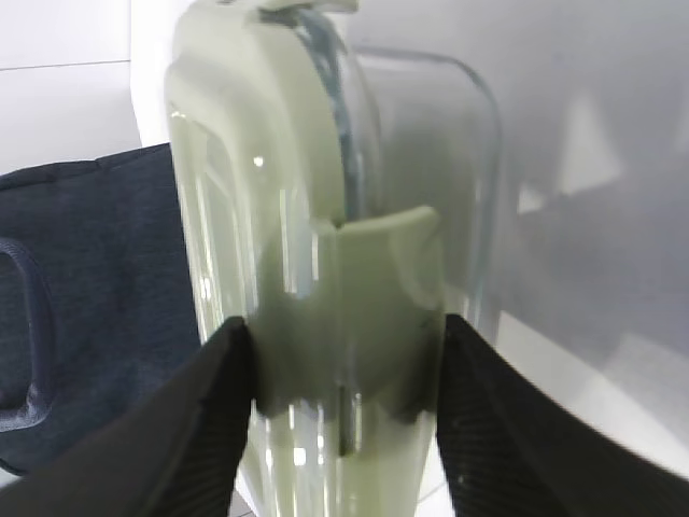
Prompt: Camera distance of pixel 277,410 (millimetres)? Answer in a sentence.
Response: Looking through the camera, pixel 277,410 is about 101mm away.

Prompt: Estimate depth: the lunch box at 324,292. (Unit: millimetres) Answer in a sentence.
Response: From where the picture was taken, the lunch box at 324,292 is about 80mm away.

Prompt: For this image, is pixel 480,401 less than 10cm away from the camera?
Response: Yes

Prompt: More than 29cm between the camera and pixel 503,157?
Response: No

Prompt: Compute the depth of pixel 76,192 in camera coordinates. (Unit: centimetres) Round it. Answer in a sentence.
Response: Seen from the camera, pixel 76,192 lies at a depth of 39cm.

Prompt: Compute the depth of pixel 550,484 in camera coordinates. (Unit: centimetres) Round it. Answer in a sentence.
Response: The range from the camera to pixel 550,484 is 6cm.

